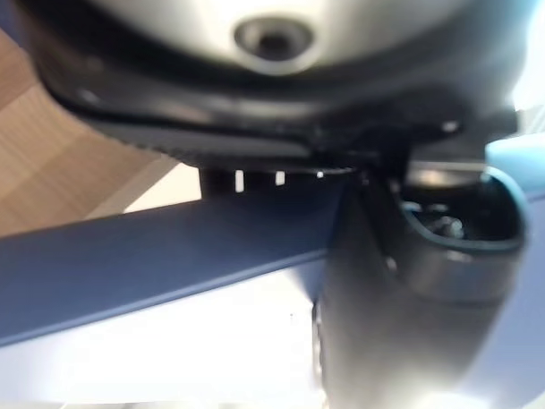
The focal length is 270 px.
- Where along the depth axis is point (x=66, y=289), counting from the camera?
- 0.094 m.
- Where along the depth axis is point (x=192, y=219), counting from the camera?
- 0.095 m.
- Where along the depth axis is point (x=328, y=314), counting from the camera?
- 0.082 m.
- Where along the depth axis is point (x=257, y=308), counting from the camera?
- 0.090 m.
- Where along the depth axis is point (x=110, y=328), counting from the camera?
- 0.094 m.
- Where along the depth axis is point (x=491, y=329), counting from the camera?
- 0.062 m.
